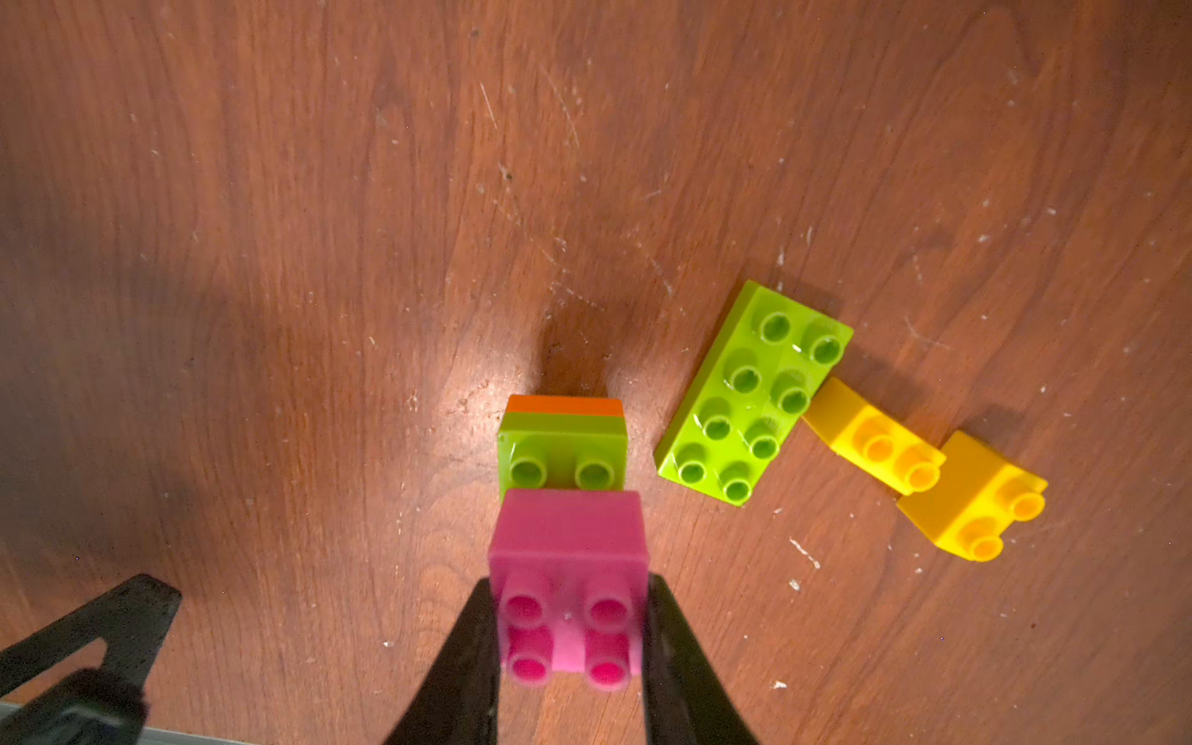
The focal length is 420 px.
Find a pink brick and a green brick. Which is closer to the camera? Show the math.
Pink brick: at (568, 557), depth ≈ 7.9 cm
Green brick: at (776, 350), depth ≈ 12.1 cm
Comparison: 7.9 < 12.1
Answer: pink brick
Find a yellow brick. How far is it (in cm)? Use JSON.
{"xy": [987, 495], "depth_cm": 12.6}
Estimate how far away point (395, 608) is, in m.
0.17
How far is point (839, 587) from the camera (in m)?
0.17
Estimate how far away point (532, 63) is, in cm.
10.6
